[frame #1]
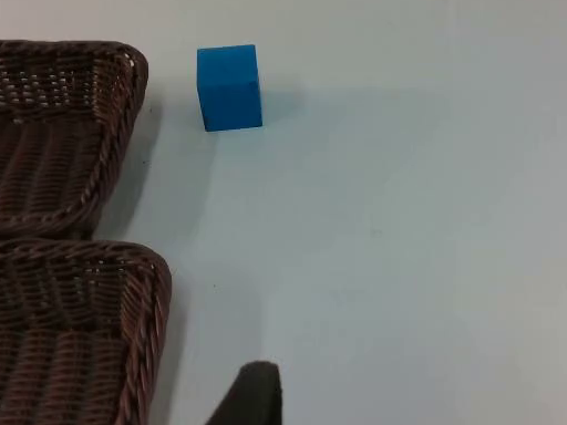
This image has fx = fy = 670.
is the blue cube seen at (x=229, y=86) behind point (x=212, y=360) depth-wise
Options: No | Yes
Yes
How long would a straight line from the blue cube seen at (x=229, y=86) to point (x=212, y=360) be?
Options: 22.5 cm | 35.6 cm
22.5 cm
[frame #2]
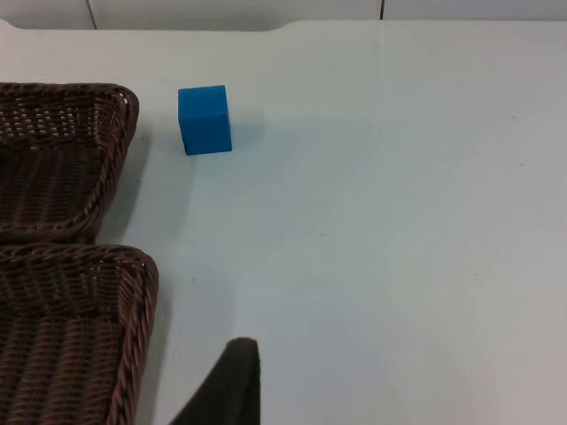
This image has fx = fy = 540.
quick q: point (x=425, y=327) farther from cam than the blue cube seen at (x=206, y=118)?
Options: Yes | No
No
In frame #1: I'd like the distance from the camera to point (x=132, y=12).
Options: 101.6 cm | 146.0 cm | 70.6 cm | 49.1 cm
70.6 cm
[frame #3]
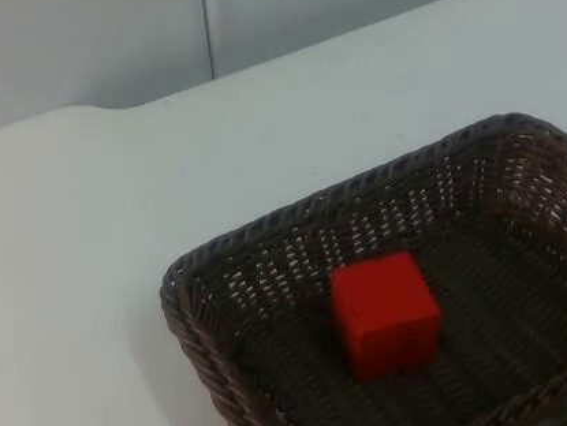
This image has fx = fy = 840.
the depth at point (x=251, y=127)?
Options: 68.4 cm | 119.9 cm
68.4 cm
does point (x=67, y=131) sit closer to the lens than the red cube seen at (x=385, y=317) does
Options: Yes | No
No
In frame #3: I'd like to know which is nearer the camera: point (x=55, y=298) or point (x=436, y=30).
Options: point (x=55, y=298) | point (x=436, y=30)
point (x=55, y=298)
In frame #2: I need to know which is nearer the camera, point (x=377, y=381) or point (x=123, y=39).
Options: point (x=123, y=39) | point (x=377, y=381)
point (x=377, y=381)
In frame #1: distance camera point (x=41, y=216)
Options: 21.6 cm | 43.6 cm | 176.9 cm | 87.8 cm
43.6 cm
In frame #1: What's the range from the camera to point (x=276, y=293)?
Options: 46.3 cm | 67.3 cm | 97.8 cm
46.3 cm
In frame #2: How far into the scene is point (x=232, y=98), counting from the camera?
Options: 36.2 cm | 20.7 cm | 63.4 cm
63.4 cm
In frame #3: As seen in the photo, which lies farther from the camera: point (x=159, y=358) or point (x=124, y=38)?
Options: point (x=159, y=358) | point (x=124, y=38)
point (x=124, y=38)
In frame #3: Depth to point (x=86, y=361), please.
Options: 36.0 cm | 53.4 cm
53.4 cm
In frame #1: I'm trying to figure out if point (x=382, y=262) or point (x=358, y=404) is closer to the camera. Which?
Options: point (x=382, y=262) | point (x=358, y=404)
point (x=358, y=404)
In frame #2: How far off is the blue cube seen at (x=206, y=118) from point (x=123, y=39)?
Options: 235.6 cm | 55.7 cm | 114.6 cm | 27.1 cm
27.1 cm
